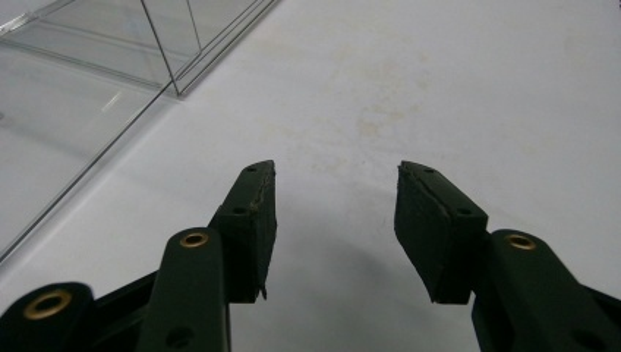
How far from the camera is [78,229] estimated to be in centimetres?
13.2

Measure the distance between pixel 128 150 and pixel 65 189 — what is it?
1.25 inches

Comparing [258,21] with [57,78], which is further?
[258,21]

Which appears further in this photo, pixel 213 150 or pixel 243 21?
pixel 243 21

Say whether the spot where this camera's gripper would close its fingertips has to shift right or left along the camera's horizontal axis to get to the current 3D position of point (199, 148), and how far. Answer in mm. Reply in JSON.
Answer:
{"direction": "left", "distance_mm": 64}

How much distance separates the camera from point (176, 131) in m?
0.166

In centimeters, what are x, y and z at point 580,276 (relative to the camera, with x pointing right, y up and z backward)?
(10.4, -3.9, -12.1)

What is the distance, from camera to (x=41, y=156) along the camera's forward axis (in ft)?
0.510

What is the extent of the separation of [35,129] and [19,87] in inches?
1.70

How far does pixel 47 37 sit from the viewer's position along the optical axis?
217 mm

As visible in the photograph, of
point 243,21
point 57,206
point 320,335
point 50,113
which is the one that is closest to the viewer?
point 320,335

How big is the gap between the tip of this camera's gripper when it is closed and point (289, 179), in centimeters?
4.1

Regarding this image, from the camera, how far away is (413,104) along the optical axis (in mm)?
181

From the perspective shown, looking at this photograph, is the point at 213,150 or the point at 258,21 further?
the point at 258,21

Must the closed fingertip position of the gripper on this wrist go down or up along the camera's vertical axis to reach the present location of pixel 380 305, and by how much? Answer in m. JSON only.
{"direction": "down", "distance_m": 0.041}

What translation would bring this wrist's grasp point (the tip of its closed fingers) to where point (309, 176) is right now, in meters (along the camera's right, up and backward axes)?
(-0.009, 0.006, -0.038)

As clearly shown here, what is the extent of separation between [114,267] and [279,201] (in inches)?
2.72

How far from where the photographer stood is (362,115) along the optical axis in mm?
175

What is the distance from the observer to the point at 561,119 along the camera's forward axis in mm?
175

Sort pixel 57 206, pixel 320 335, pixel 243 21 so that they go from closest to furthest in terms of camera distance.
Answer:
1. pixel 320 335
2. pixel 57 206
3. pixel 243 21

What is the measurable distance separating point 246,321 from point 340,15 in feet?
0.721

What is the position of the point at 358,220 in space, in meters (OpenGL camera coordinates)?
(0.021, -0.019, -0.136)

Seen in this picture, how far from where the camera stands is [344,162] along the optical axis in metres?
0.156

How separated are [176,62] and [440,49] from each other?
0.174 metres

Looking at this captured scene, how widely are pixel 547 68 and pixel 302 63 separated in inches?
6.21

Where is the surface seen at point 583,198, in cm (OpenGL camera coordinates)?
(12.5, -1.1, -14.4)

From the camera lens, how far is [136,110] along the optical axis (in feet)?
0.575
